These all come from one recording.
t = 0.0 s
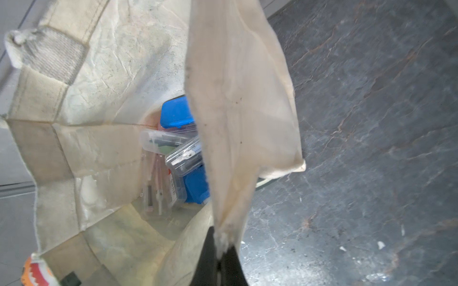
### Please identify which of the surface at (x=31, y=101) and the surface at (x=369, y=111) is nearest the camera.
surface at (x=31, y=101)

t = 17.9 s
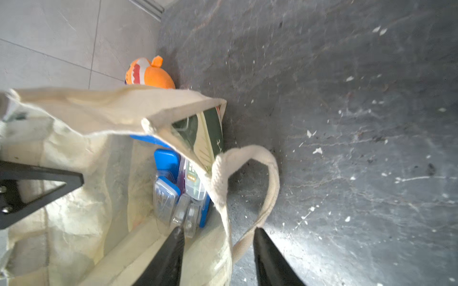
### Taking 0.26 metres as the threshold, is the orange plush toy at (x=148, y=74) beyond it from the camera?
yep

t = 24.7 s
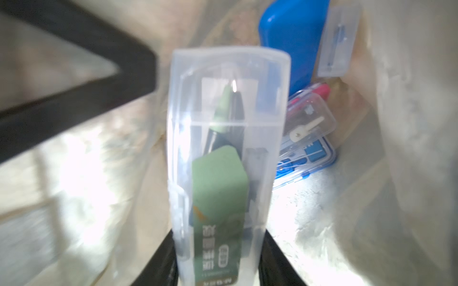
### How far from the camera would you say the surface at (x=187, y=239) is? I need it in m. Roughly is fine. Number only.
0.07

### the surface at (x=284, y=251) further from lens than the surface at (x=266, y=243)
yep

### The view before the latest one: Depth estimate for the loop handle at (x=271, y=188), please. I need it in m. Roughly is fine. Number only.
0.23

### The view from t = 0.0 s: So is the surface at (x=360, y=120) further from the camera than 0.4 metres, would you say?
nope

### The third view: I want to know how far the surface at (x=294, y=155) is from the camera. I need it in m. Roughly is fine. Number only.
0.19

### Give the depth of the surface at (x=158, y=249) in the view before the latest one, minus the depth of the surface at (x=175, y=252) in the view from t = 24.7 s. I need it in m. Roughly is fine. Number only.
0.19

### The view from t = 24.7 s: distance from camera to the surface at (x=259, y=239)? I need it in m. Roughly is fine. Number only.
0.08

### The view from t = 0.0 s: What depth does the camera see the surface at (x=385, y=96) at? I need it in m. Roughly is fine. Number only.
0.23

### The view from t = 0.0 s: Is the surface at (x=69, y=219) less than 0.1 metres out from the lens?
nope

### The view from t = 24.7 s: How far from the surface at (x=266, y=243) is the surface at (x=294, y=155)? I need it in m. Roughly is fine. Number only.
0.14

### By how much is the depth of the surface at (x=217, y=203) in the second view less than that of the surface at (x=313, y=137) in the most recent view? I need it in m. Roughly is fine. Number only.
0.07

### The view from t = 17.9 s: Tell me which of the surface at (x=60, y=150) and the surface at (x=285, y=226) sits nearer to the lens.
surface at (x=60, y=150)

